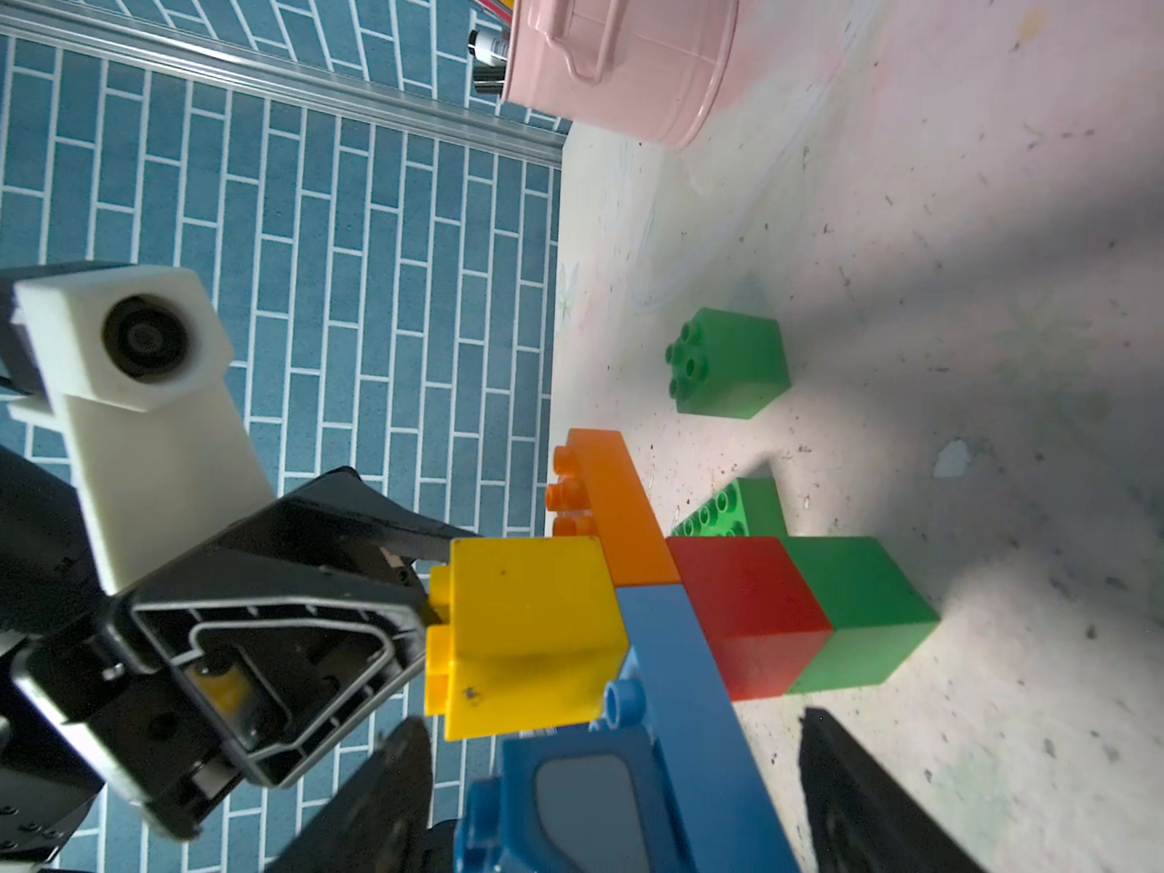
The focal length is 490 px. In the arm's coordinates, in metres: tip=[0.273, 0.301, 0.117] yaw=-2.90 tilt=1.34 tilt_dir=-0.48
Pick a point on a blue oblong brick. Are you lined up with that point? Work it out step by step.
Blue oblong brick: pixel (676, 679)
Where the gripper would land if it went straight down: (629, 731)
Error right in the image ≈ -0.002 m
Error up in the image ≈ 0.008 m
Image right, in the arm's axes = (cos(yaw), sin(yaw)) = (cos(-2.90), sin(-2.90)) = (-0.971, -0.239)
Image up, in the arm's axes = (-sin(yaw), cos(yaw)) = (0.239, -0.971)
Move = error right × image right + error up × image up = -0.002 × (-0.971, -0.239) + 0.008 × (0.239, -0.971) = (0.004, -0.007) m
Goal = tip + move = (0.273, 0.301) + (0.004, -0.007) = (0.277, 0.294) m
Distance to move = √(0.004² + (-0.007)²) = 0.008 m
Lined up (within 0.02 m)? 0.008 < 0.02, so yes
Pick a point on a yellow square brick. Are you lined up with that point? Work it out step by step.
Yellow square brick: pixel (523, 626)
Where the gripper would land if it went straight down: (629, 731)
Error right in the image ≈ -0.013 m
Error up in the image ≈ 0.017 m
Image right, in the arm's axes = (cos(yaw), sin(yaw)) = (cos(-2.90), sin(-2.90)) = (-0.971, -0.239)
Image up, in the arm's axes = (-sin(yaw), cos(yaw)) = (0.239, -0.971)
Move = error right × image right + error up × image up = -0.013 × (-0.971, -0.239) + 0.017 × (0.239, -0.971) = (0.017, -0.013) m
Goal = tip + move = (0.273, 0.301) + (0.017, -0.013) = (0.290, 0.288) m
Distance to move = √(0.017² + (-0.013)²) = 0.021 m
Lined up (within 0.02 m)? 0.021 ≥ 0.02, so no
